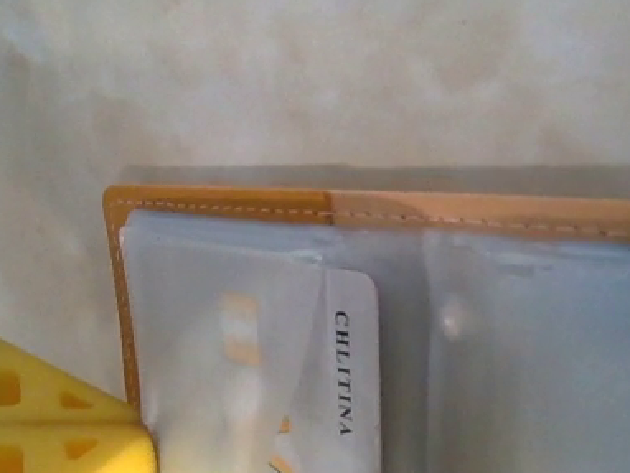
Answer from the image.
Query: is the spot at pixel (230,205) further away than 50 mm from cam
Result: yes
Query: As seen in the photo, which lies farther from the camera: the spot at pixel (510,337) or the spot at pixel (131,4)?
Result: spot at pixel (131,4)
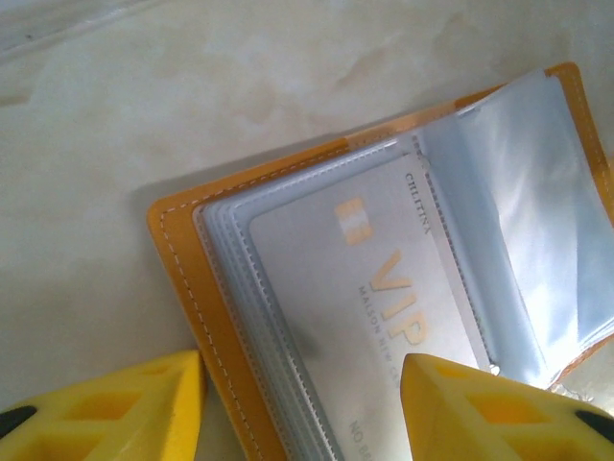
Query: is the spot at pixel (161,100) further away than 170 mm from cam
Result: no
